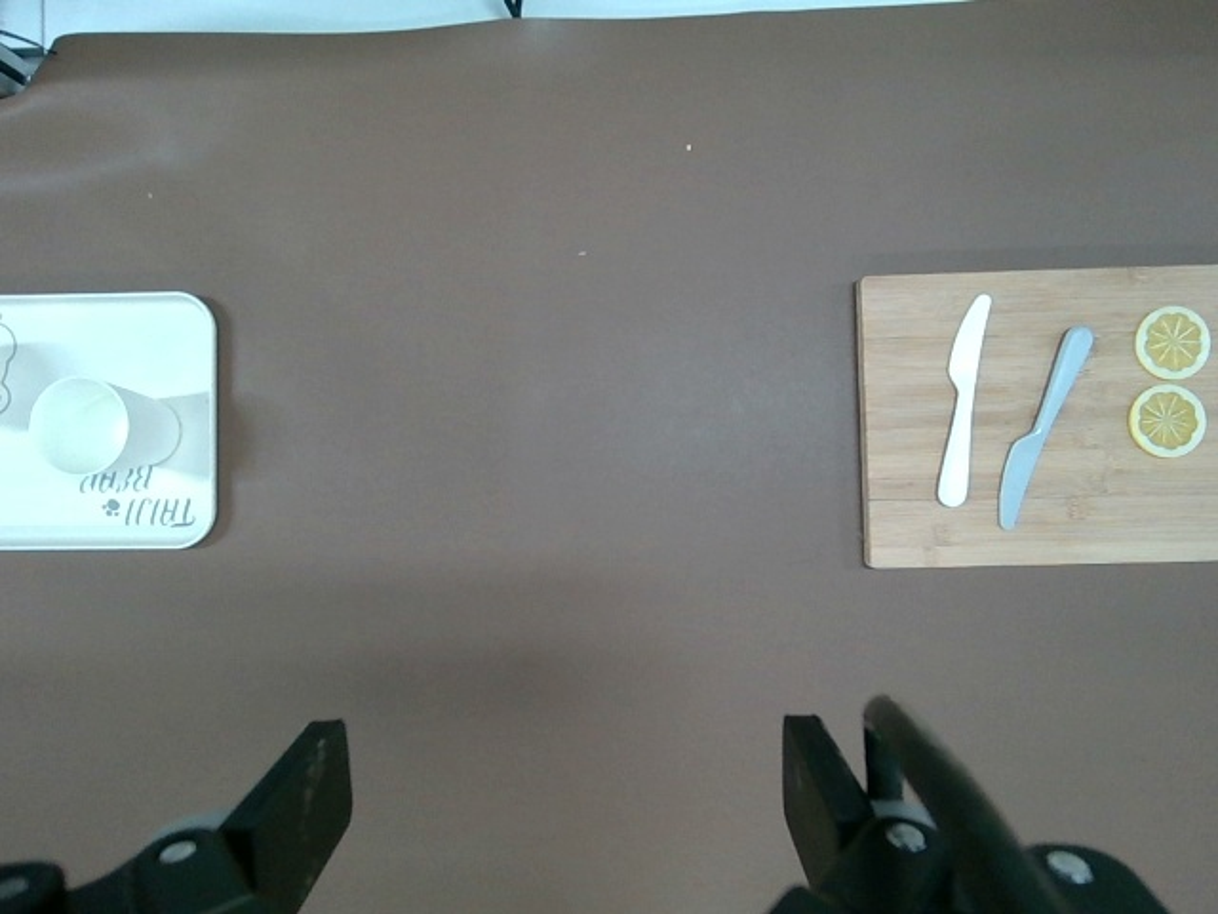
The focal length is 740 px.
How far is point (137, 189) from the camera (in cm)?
64.0
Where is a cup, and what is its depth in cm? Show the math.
Location: (80, 425)
Edges: (104, 383), (104, 469)
Size in the image = 469 - 383 = 86 px
Physical size ≈ 6.7 cm
Distance from the camera = focal length * physical size / size in the image = 740 * 6.7 / 86 = 57.7 cm
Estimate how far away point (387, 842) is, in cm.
62.2
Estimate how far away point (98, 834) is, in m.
0.63
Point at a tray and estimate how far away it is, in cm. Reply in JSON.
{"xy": [96, 322], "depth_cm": 63.6}
